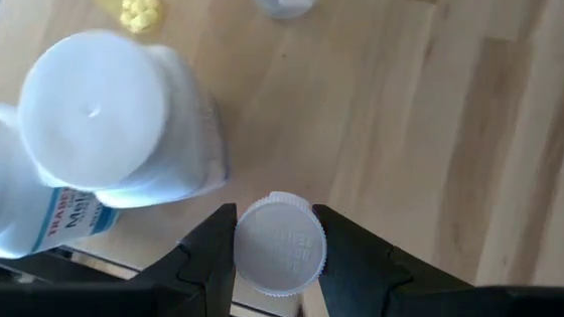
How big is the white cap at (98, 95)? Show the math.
Physical size ≈ 3.8 cm
Edge pixels: (64, 182), (122, 37)
Size in pixels = √((122 - 64)² + (182 - 37)²) = 156 px
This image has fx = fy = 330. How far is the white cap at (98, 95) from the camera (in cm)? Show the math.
Depth = focal length × physical size / size in pixels = 330 × 3.8 / 156 = 8.0 cm
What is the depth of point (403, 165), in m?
0.293
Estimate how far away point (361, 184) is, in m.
0.297
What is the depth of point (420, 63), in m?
0.295
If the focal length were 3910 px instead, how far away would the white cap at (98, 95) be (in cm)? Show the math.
Depth = focal length × physical size / size in pixels = 3910 × 3.8 / 156 = 95.2 cm
